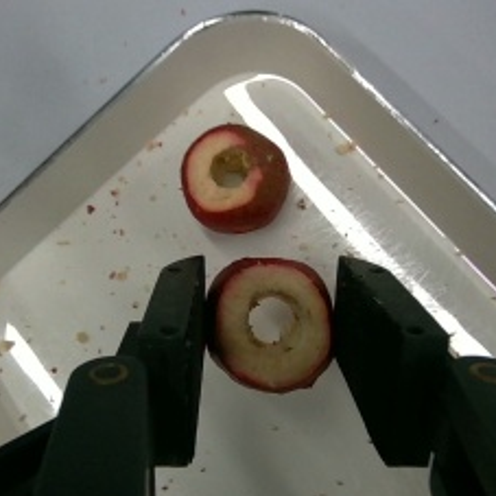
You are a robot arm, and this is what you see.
Would the gripper, opening to 10 millimeters, be wide enough for the cored fruit slice located at (309, 328)? Yes or no?
No

Can you tell me if the cored fruit slice located at (309, 328) is right or left of the tray located at (97, 296) in this shot?
Right

To end up at the cored fruit slice located at (309, 328), does the tray located at (97, 296) have to move farther from the camera or closer to it?
Closer

